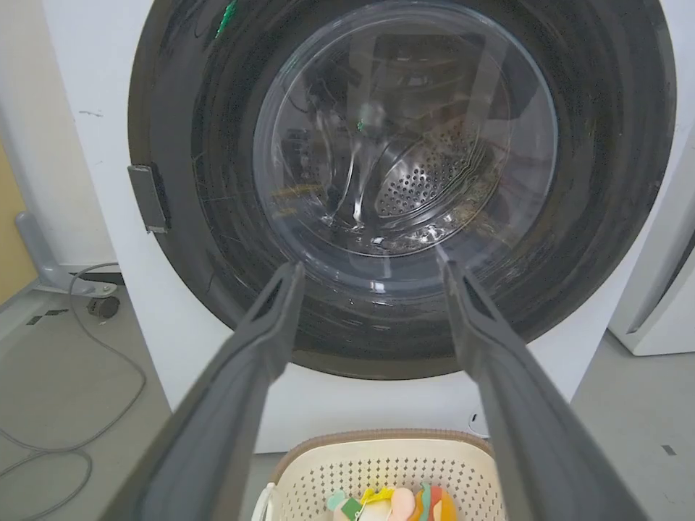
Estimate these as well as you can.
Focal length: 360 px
At which pixel can you see a door, and how far away, in centimetres?

608,181, 31.3 cm

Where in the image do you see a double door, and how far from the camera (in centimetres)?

Not in this picture.

